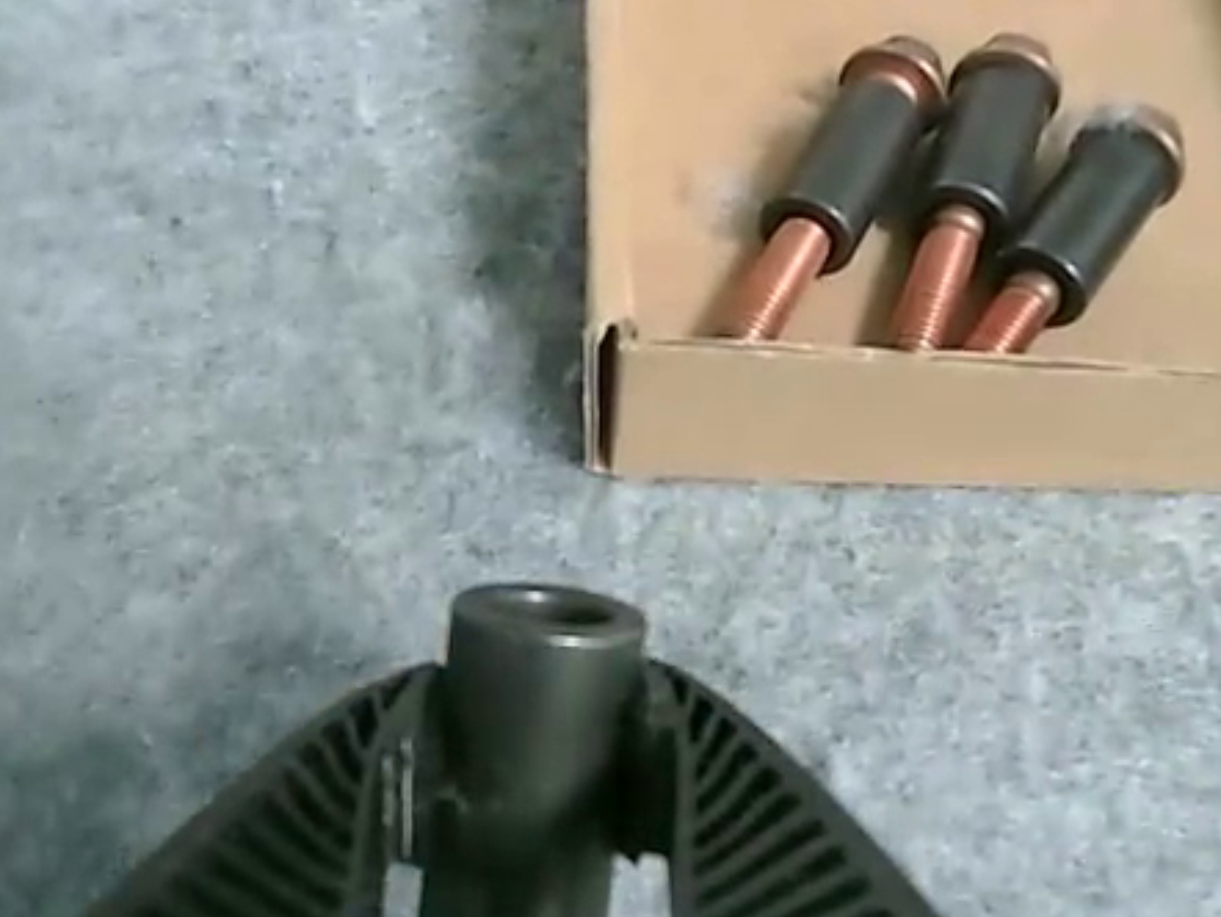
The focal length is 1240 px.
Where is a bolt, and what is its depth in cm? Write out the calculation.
Location: (882, 114)
Edges: (793, 171), (874, 218)
Size in pixels = sqrt((874 - 793)^2 + (218 - 171)^2) = 94 px
Real size: about 1.6 cm
Depth = focal length * real size / size in pixels = 1240 * 1.6 / 94 = 21.1 cm
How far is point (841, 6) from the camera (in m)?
0.260
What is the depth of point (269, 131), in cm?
23.7
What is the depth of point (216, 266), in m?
0.220
